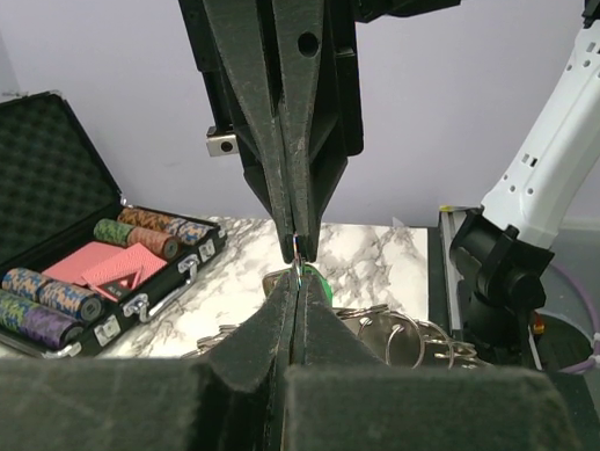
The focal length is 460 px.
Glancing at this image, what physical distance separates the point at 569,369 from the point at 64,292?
576 mm

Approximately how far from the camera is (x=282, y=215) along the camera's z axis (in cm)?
16.5

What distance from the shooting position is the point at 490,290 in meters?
0.414

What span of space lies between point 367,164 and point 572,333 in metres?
0.391

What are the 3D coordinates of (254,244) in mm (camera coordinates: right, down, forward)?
(-72, 29, 721)

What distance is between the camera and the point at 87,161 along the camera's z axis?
29.73 inches

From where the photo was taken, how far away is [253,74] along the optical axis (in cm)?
17.2

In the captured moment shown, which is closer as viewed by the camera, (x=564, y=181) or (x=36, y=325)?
(x=564, y=181)

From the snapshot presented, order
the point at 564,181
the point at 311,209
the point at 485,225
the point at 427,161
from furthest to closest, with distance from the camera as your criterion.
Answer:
the point at 427,161, the point at 485,225, the point at 564,181, the point at 311,209

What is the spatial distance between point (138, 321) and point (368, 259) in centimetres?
32.1

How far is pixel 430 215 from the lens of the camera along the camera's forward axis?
77.4cm

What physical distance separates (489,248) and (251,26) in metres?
0.331

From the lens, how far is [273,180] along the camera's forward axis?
0.166 metres

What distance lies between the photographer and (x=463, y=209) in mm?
757

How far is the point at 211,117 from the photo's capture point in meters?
0.770

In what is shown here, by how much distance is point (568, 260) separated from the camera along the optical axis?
2.027 ft

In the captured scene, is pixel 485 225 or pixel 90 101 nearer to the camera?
pixel 485 225

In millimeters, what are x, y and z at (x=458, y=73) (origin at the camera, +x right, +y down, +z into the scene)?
(231, -222, 651)

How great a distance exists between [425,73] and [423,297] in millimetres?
328

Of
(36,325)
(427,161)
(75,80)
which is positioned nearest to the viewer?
(36,325)

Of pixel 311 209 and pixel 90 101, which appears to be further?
pixel 90 101

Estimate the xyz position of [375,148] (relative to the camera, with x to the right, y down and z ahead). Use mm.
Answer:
(124, -124, 735)
